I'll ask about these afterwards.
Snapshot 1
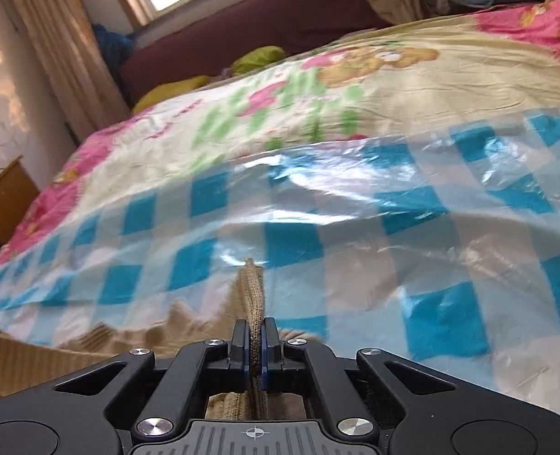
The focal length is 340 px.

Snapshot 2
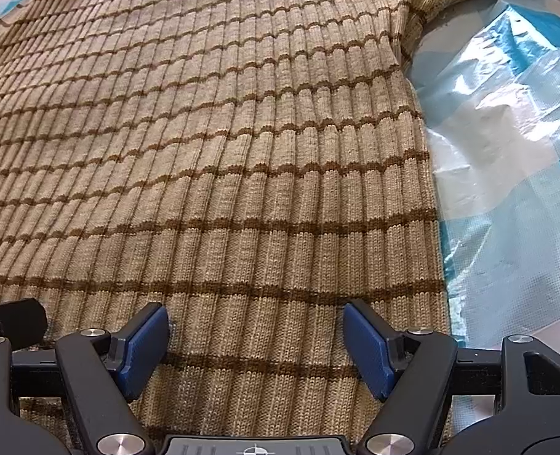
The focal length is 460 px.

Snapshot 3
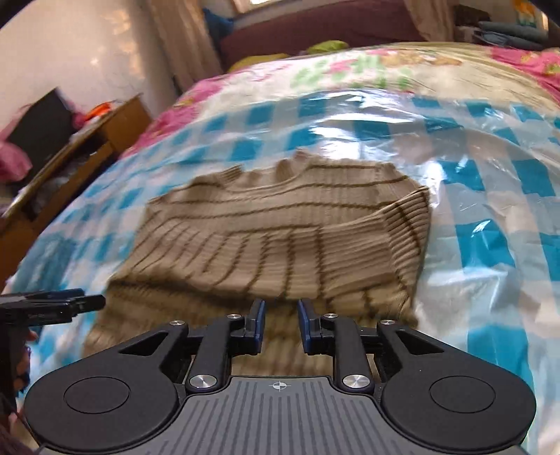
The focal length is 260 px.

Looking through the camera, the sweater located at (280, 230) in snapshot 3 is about 26.3 cm away.
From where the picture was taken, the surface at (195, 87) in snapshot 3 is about 104.8 cm away.
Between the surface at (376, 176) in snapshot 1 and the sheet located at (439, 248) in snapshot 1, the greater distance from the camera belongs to the surface at (376, 176) in snapshot 1.
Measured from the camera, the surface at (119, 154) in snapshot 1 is 78.2 cm away.
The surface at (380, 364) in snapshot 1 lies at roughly 7.8 cm from the camera.
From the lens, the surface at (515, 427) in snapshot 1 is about 4.8 cm away.
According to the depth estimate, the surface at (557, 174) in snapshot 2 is 14.9 cm from the camera.
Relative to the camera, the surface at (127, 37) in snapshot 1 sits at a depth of 186.0 cm.
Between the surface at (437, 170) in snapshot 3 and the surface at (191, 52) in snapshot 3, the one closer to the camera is the surface at (437, 170) in snapshot 3.
